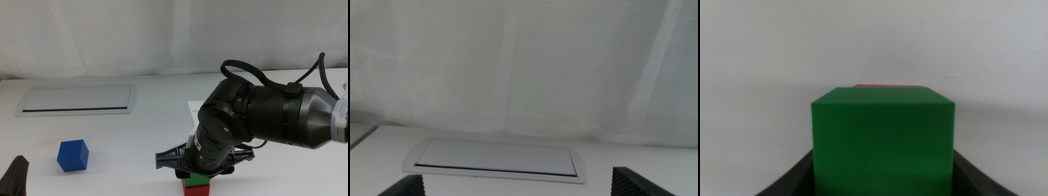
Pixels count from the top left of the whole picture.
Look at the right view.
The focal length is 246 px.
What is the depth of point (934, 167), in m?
0.09
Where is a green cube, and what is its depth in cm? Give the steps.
Location: (882, 141)
Edge pixels: (813, 141), (953, 141)
Size in pixels = 953 - 813 = 140 px
Actual size ≈ 5.2 cm
Depth = focal length · actual size / size in pixels = 246 · 5.2 / 140 = 9.1 cm
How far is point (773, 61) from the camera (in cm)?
19.0
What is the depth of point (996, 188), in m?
0.08
